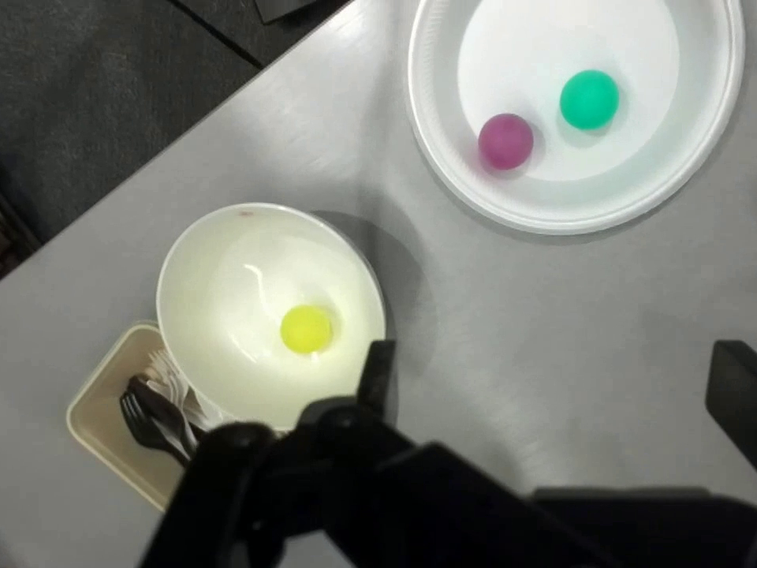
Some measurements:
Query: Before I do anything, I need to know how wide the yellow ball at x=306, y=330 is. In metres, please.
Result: About 0.041 metres
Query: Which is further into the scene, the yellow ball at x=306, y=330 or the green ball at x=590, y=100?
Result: The yellow ball
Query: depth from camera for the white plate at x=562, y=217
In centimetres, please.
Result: About 43.0 centimetres
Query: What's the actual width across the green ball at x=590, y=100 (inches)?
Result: About 1.6 inches
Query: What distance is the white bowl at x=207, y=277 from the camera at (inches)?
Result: About 18.1 inches
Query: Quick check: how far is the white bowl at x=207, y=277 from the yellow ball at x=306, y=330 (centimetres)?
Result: About 8.9 centimetres
